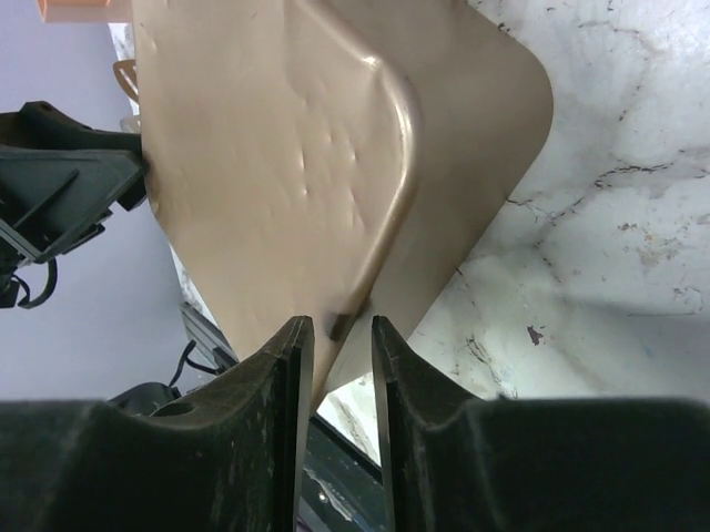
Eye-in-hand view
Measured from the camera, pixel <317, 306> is 17cm away.
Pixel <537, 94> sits 13cm from the camera.
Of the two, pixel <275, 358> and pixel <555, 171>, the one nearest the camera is pixel <275, 358>.
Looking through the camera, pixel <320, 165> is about 14cm away.
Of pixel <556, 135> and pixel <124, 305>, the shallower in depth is pixel <556, 135>.
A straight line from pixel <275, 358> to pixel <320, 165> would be 6cm long.
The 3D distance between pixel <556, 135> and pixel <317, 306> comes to 10cm.
